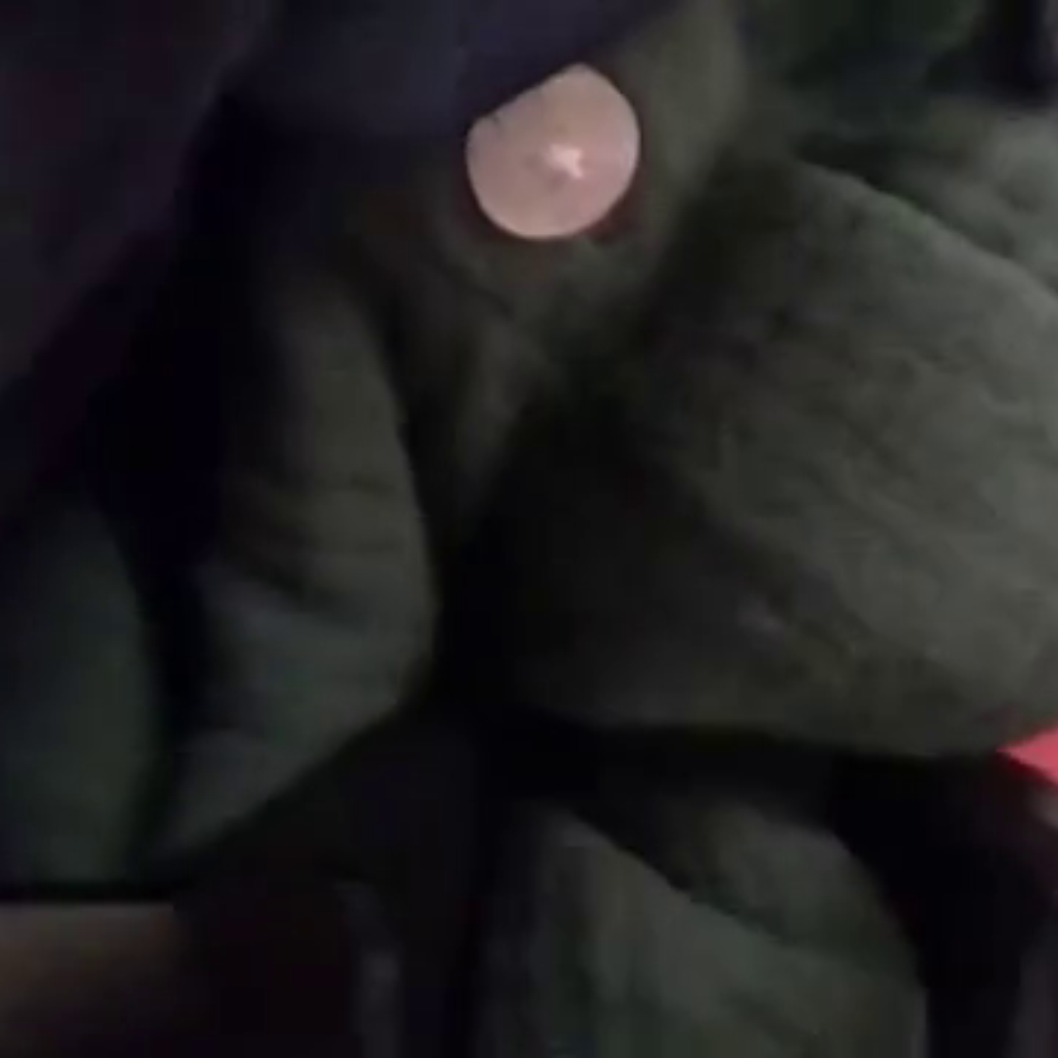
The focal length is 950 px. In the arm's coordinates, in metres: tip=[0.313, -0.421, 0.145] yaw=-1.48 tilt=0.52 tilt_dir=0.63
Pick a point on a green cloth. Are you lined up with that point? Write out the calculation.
Green cloth: pixel (697, 880)
Where the gripper would land: (642, 695)
Gap right in the picture ≈ 0.010 m
Gap up in the picture ≈ -0.012 m
Picture right, in the arm's axes = (cos(yaw), sin(yaw)) = (cos(-1.48), sin(-1.48)) = (0.091, -0.996)
Picture up, in the arm's axes = (-sin(yaw), cos(yaw)) = (0.996, 0.091)
Move = gap right · picture right + gap up · picture up = 0.010 · (0.091, -0.996) + (-0.012) · (0.996, 0.091) = (-0.011, -0.011) m
New position = tip + move = (0.313, -0.421) + (-0.011, -0.011) = (0.302, -0.432) m
Length of the move = √((-0.011)² + (-0.011)²) = 0.016 m
Lined up (within 0.02 m)? 0.016 < 0.02, so yes
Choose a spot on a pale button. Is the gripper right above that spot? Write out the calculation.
Pale button: pixel (551, 148)
Where the gripper would land: (642, 695)
Gap right in the picture ≈ -0.001 m
Gap up in the picture ≈ 0.048 m
Picture right, in the arm's axes = (cos(yaw), sin(yaw)) = (cos(-1.48), sin(-1.48)) = (0.091, -0.996)
Picture up, in the arm's axes = (-sin(yaw), cos(yaw)) = (0.996, 0.091)
Move = gap right · picture right + gap up · picture up = -0.001 · (0.091, -0.996) + 0.048 · (0.996, 0.091) = (0.048, 0.005) m
New position = tip + move = (0.313, -0.421) + (0.048, 0.005) = (0.361, -0.416) m
Length of the move = √(0.048² + 0.005²) = 0.048 m
Lined up (within 0.02 m)? 0.048 ≥ 0.02, so no
